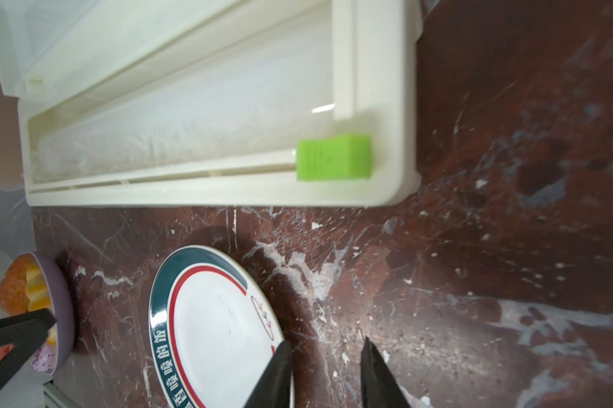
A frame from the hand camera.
How far is the plate at (215, 328) in front of your fingers, counting only the gripper's forward direction?
(A) 0.09 metres
(B) 0.14 metres

A

In the eye-in-hand camera, how far vertically is the green slider at (338, 157) from the gripper's approach line?
(A) down by 0.07 metres
(B) up by 0.07 metres

B

Tell me the sideways distance I'd have to cover to line up with the plate at (215, 328).
(A) right by 0.10 metres
(B) left by 0.10 metres

B

